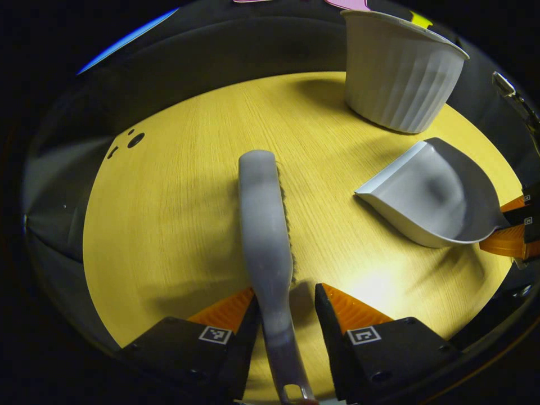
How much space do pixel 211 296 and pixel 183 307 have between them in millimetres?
45

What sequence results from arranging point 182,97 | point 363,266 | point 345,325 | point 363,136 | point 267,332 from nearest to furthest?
point 345,325, point 267,332, point 363,266, point 363,136, point 182,97

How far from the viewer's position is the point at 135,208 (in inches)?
8.73

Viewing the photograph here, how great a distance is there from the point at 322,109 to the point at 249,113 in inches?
4.85

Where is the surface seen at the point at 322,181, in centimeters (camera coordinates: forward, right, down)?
(19.5, 5.8, -2.7)

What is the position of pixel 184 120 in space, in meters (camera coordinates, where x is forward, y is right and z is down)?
(0.301, -0.179, -0.188)

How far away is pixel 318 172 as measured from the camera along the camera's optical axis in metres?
0.201

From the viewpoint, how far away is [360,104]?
0.216 m

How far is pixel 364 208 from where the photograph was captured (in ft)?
0.567

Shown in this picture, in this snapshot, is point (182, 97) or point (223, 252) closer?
point (223, 252)

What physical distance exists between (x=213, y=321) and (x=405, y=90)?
0.319 m

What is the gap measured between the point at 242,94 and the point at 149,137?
0.224m

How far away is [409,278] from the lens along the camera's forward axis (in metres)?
0.127

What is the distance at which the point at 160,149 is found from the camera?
270 millimetres

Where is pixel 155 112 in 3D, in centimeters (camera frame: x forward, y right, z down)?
(34.7, -31.3, -26.8)

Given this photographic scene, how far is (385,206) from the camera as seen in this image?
0.152m

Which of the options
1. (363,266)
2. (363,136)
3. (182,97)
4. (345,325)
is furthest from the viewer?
(182,97)

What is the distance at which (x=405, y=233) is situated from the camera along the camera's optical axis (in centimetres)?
14.5

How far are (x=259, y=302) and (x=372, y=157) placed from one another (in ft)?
0.733

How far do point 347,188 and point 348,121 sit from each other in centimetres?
14.0

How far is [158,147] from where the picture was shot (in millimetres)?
274

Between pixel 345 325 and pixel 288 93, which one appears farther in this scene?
pixel 288 93

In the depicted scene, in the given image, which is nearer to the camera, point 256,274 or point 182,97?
point 256,274
